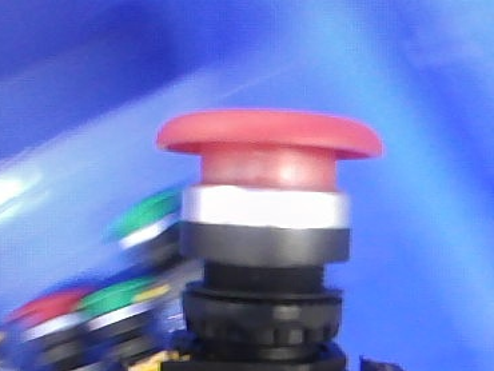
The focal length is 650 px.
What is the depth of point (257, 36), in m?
0.264
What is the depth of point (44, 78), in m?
0.373
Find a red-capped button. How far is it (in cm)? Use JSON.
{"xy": [255, 148], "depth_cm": 10.5}
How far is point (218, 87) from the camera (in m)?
0.361
